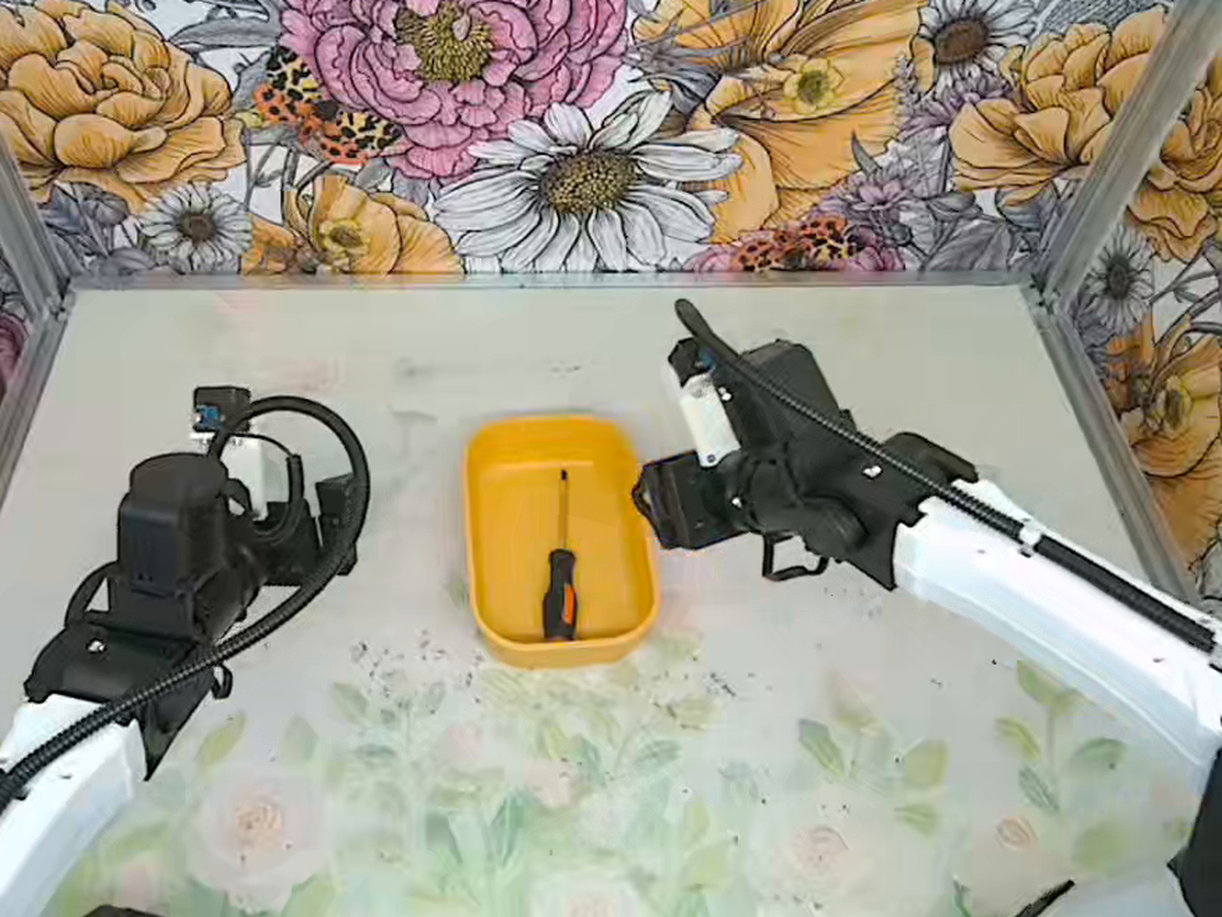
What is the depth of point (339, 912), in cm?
81.3
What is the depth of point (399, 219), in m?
1.217
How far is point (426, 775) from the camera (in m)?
0.876
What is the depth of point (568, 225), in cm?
122.1
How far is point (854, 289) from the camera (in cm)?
125.0
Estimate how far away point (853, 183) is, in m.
1.179
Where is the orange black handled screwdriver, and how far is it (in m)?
(562, 605), 0.940 m
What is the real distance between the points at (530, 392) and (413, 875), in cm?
49.8
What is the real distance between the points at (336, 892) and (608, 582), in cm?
34.8
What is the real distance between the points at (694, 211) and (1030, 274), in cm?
43.3
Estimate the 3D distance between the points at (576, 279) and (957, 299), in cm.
44.7
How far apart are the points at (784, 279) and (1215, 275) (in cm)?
44.3
